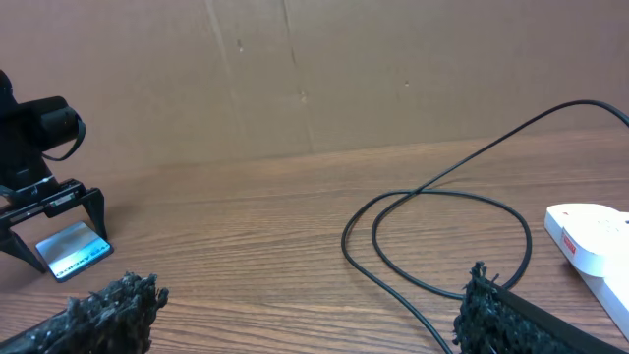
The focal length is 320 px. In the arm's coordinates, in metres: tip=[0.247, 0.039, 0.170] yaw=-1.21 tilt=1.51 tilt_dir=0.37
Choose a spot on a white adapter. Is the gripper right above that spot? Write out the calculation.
White adapter: at (586, 226)
Where the gripper would land: below the picture
Gap right in the picture ≈ 0.213 m
Gap up in the picture ≈ 0.151 m
Picture right, in the arm's axes = (cos(yaw), sin(yaw)) = (cos(-1.21), sin(-1.21)) = (0.353, -0.936)
Picture up, in the arm's axes = (-sin(yaw), cos(yaw)) = (0.936, 0.353)
Move = gap right * picture right + gap up * picture up = 0.213 * (0.353, -0.936) + 0.151 * (0.936, 0.353) = (0.217, -0.146) m
Target = tip + move = (0.247, 0.039) + (0.217, -0.146) = (0.464, -0.107) m
Length of the move = sqrt(0.217^2 + (-0.146)^2) = 0.262 m
Lined up (within 0.02 m)? 0.262 >= 0.02, so no
